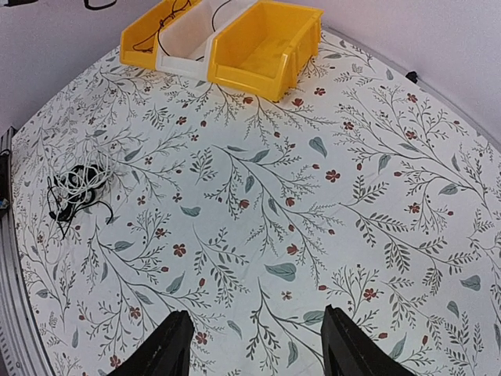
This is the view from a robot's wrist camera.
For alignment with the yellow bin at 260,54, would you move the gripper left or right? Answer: right
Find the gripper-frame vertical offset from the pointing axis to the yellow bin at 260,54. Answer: up 113 millimeters
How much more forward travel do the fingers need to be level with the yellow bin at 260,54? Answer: 421 millimeters
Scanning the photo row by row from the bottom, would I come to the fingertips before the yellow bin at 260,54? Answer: yes
